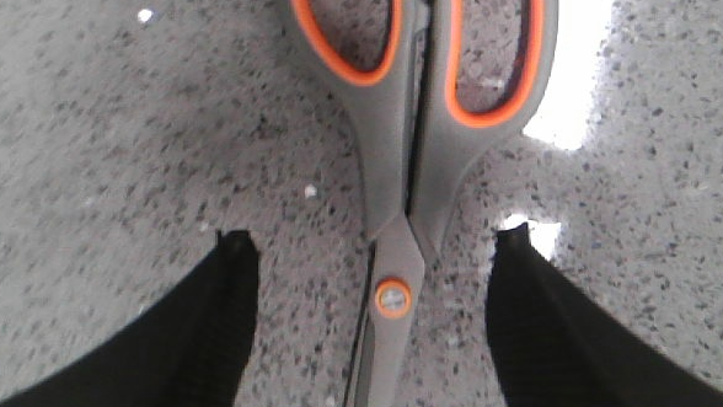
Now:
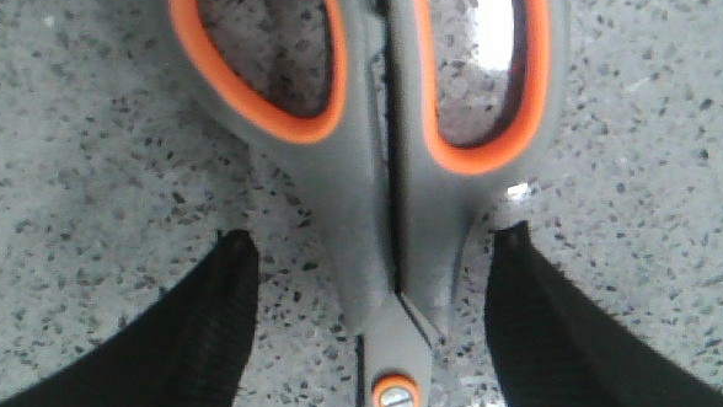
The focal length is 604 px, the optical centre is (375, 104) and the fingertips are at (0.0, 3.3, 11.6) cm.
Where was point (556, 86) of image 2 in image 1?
[541, 77]
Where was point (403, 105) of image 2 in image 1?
[433, 72]
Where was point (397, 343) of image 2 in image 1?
[400, 254]
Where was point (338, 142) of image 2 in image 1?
[382, 90]
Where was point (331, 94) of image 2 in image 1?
[383, 58]
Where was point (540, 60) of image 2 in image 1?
[533, 57]
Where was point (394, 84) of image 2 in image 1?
[429, 60]
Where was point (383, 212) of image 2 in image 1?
[405, 153]
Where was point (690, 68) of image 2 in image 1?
[647, 82]
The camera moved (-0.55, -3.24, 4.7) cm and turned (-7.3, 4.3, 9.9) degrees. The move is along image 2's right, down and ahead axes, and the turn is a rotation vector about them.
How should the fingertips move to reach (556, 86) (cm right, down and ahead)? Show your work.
Match in image 1: (541, 77)
Lens distortion: small
Without the rotation = (541, 77) rotated by (7.3, -4.3, -9.9) degrees = (482, -24)
Disparity in y = -24 - 86 = -110 px
Pixels from centre = -24 - 104 = -128 px
Depth = (focal length × move down - pixels from centre × move ahead) / disparity = (604 × (-3.24) - (-128) × 4.7) / (-110) = (-1956.96 - (-601.6)) / (-110) = -1355.36 / (-110) = 12.3 cm
Right of the camera = (x - centre x) × depth / focal length = (556 - 375) × 12.3 / 604 = 3.7 cm
Down from the camera = (y - centre y) × depth / focal length = (86 - 104) × 12.3 / 604 = -0.4 cm
From the fingertips = (right, down, depth) - fingertips = (3.7, -0.4, 12.3) - (0.0, 3.3, 11.6) = (3.7, -3.7, 0.7) cm
Is that point where the fingertips would close? no
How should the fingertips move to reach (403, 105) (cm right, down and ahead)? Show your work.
Match in image 1: (433, 72)
Lens distortion: small
Without the rotation = (433, 72) rotated by (7.3, -4.3, -9.9) degrees = (375, -11)
Disparity in y = -11 - 105 = -116 px
Pixels from centre = -11 - 104 = -115 px
Depth = (focal length × move down - pixels from centre × move ahead) / disparity = (604 × (-3.24) - (-115) × 4.7) / (-116) = (-1956.96 - (-540.5)) / (-116) = -1416.46 / (-116) = 12.2 cm
Right of the camera = (x - centre x) × depth / focal length = (403 - 375) × 12.2 / 604 = 0.6 cm
Down from the camera = (y - centre y) × depth / focal length = (105 - 104) × 12.2 / 604 = 0.0 cm
From the fingertips = (right, down, depth) - fingertips = (0.6, 0.0, 12.2) - (0.0, 3.3, 11.6) = (0.6, -3.3, 0.6) cm
Is that point where the fingertips would close? no
